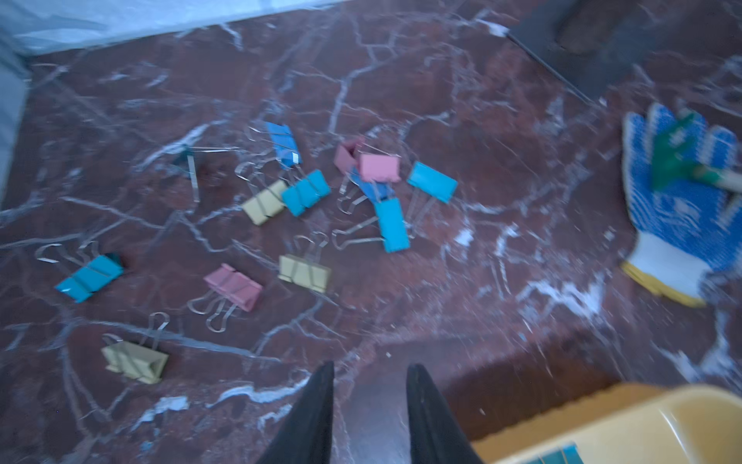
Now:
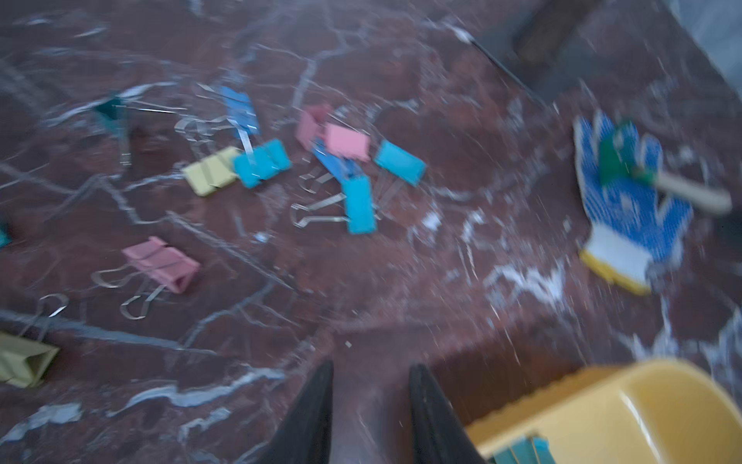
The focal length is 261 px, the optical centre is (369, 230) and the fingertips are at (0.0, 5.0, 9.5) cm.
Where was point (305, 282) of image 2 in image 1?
[349, 299]
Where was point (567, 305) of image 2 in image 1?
[606, 319]
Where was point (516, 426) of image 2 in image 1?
[548, 438]
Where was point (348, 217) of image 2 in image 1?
[384, 237]
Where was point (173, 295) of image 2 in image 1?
[243, 312]
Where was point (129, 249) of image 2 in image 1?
[209, 277]
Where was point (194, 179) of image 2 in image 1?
[251, 211]
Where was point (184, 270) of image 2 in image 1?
[251, 293]
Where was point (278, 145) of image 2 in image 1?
[318, 175]
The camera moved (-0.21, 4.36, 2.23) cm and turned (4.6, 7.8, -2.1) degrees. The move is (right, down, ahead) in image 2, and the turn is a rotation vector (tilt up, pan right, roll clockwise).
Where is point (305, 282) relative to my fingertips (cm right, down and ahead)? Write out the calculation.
Match in image 1: (349, 299)
Lens distortion: small
Without the rotation = (349, 299) rotated by (-4.6, -7.8, 2.1) degrees = (309, 322)
Parallax in y = 322 - 282 = 40 px
Pixels from centre = 322 - 230 = 92 px
Depth = (focal length · move down - pixels from centre · move ahead) / parallax = (261 · 4.36 - 92 · 2.23) / 40 = (1137.96 - 205.16) / 40 = 932.8 / 40 = 23.3 cm
Right of the camera ≈ -5.7 cm
Down from the camera ≈ 4.3 cm
From the fingertips = (right, down, depth) - fingertips = (-5.7, 4.3, 23.3) - (0.0, 5.0, 9.5) = (-5.7, -0.7, 13.8) cm
Between the fingers? no
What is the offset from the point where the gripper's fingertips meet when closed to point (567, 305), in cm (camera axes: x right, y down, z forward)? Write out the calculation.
Match in image 1: (606, 319)
Lens distortion: small
Without the rotation = (606, 319) rotated by (-4.6, -7.8, 2.1) degrees = (550, 340)
Parallax in y = 340 - 305 = 35 px
Pixels from centre = 340 - 230 = 110 px
Depth = (focal length · move down - pixels from centre · move ahead) / parallax = (261 · 4.36 - 110 · 2.23) / 35 = (1137.96 - 245.3) / 35 = 892.66 / 35 = 25.5 cm
Right of the camera ≈ 19.4 cm
Down from the camera ≈ 6.9 cm
From the fingertips = (right, down, depth) - fingertips = (19.4, 6.9, 25.5) - (0.0, 5.0, 9.5) = (19.4, 1.9, 16.0) cm
Between the fingers? no
